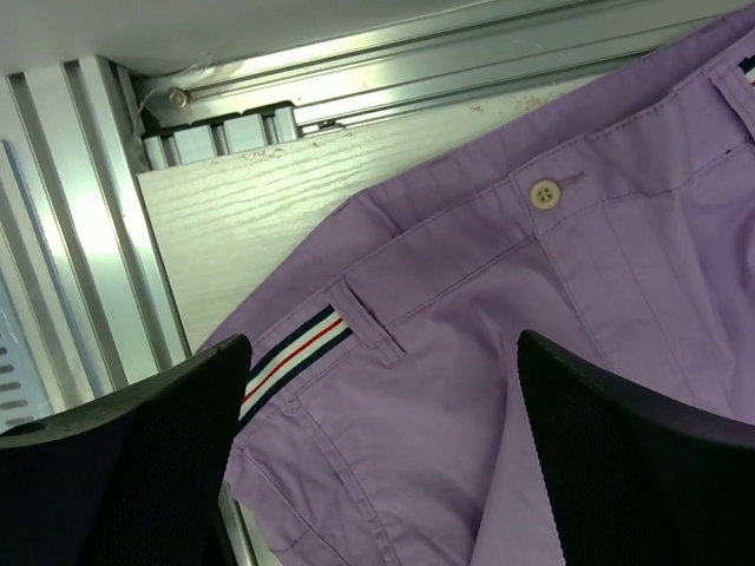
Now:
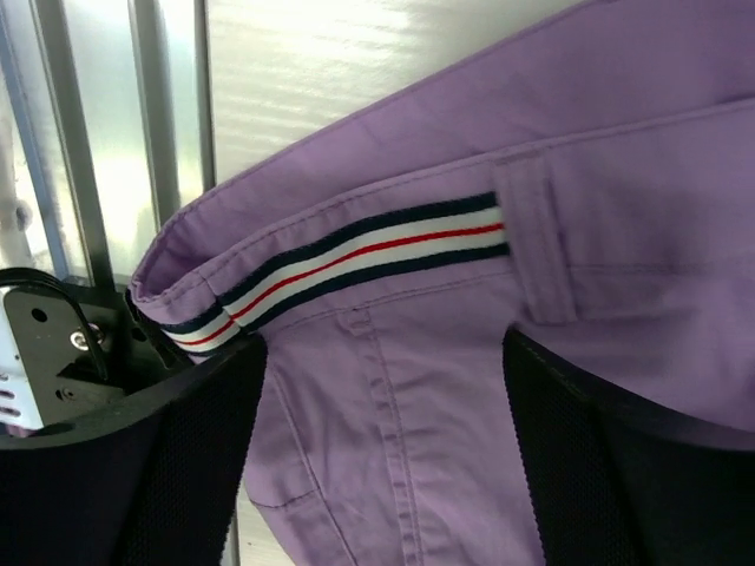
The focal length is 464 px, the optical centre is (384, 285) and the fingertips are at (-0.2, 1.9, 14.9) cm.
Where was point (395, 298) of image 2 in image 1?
[310, 384]
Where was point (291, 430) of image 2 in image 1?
[281, 498]
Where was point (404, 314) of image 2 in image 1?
[318, 391]
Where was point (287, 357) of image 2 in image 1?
[262, 452]
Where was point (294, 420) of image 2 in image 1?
[280, 490]
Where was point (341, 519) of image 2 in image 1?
[333, 542]
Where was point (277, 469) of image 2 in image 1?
[279, 523]
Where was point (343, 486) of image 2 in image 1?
[327, 521]
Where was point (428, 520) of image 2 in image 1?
[387, 518]
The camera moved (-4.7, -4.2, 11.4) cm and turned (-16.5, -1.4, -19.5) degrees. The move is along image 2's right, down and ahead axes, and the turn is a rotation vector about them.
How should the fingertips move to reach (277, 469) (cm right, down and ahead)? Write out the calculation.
Same point in image 1: (279, 523)
Lens distortion: small
Without the rotation = (279, 523) rotated by (16.5, 1.4, 19.5) degrees = (254, 333)
Shift in y = 333 - 469 = -136 px
Pixels from centre = 333 - 285 = 48 px
Depth = (focal length × move down - pixels from centre × move ahead) / shift = (464 × (-4.2) - 48 × 11.4) / (-136) = (-1948.8 - 547.2) / (-136) = -2496 / (-136) = 18.4 cm
Right of the camera = (x - centre x) × depth / focal length = (277 - 384) × 18.4 / 464 = -4.2 cm
Down from the camera = (y - centre y) × depth / focal length = (469 - 285) × 18.4 / 464 = 7.3 cm
Offset = (right, down, depth) - fingertips = (-4.2, 7.3, 18.4) - (-0.2, 1.9, 14.9) = (-4.0, 5.4, 3.5) cm
Is that point where the fingertips would close? no
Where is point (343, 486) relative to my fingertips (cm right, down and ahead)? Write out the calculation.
Same point in image 1: (327, 521)
Lens distortion: small
Without the rotation = (327, 521) rotated by (16.5, 1.4, 19.5) degrees = (296, 346)
Shift in y = 346 - 486 = -140 px
Pixels from centre = 346 - 285 = 61 px
Depth = (focal length × move down - pixels from centre × move ahead) / shift = (464 × (-4.2) - 61 × 11.4) / (-140) = (-1948.8 - 695.4) / (-140) = -2644.2 / (-140) = 18.9 cm
Right of the camera = (x - centre x) × depth / focal length = (343 - 384) × 18.9 / 464 = -1.7 cm
Down from the camera = (y - centre y) × depth / focal length = (486 - 285) × 18.9 / 464 = 8.2 cm
Offset = (right, down, depth) - fingertips = (-1.7, 8.2, 18.9) - (-0.2, 1.9, 14.9) = (-1.5, 6.3, 4.0) cm
Is that point where the fingertips would close? no
